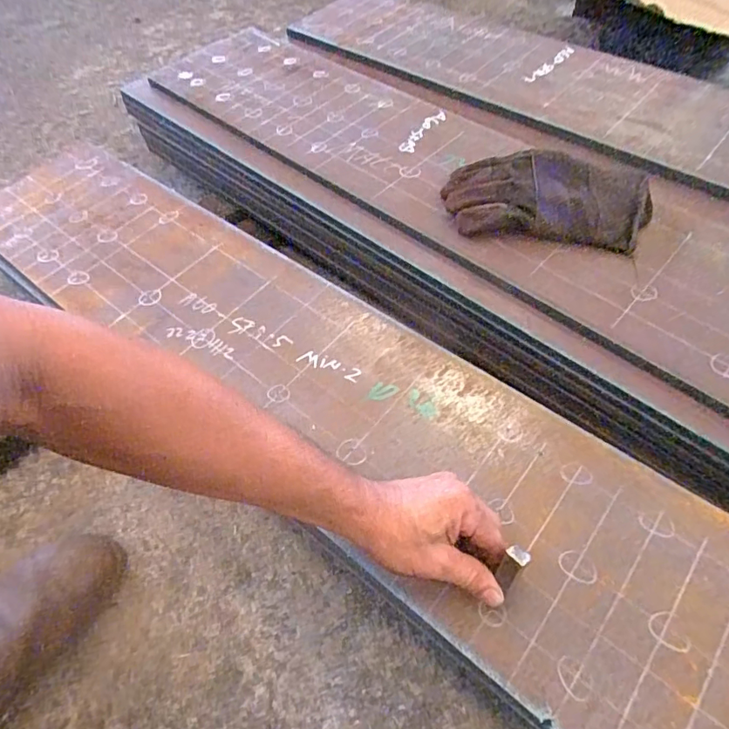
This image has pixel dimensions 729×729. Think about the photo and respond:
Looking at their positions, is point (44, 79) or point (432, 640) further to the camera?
point (44, 79)

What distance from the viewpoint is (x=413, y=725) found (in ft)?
1.492

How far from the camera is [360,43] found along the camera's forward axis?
0.849 m

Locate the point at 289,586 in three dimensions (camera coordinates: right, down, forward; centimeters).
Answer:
(-7.9, 23.3, 53.0)

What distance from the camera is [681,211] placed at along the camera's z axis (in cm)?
57.8

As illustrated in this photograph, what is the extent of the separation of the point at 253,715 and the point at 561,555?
317 millimetres

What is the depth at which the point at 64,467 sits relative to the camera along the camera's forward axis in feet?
2.044

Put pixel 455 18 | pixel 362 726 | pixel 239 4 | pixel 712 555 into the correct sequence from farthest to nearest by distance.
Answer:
pixel 239 4 → pixel 455 18 → pixel 362 726 → pixel 712 555

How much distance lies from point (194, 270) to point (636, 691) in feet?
1.946

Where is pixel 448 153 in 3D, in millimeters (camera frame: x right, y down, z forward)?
(109, -274, 657)

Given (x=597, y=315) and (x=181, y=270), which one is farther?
(x=181, y=270)

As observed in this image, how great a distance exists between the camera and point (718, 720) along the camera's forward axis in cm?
33.9

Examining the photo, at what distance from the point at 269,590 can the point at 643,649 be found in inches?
13.51

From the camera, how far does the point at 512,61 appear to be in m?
0.788

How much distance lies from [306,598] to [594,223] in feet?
1.649

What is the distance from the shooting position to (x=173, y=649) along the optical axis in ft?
1.639

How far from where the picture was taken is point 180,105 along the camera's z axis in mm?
795

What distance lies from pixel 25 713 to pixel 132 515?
0.194m

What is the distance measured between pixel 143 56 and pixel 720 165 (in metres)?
1.224

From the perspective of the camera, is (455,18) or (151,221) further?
(455,18)

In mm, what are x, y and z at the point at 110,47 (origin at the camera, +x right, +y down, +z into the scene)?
(-624, -778, 1240)

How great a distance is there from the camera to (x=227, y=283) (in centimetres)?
60.6

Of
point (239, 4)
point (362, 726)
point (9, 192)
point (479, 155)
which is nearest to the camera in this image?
point (362, 726)
